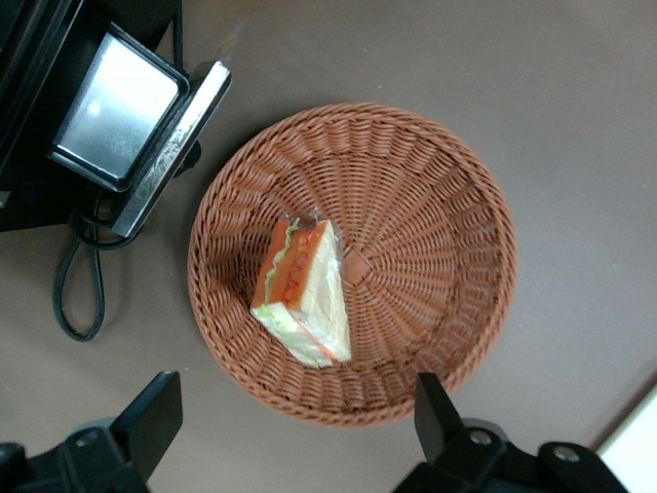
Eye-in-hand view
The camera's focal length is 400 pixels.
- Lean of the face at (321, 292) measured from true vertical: 20 deg
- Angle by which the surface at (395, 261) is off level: 2 deg
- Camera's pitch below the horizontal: 81 deg
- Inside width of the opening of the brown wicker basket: 0.273 meters
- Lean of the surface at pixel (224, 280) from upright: 29 deg
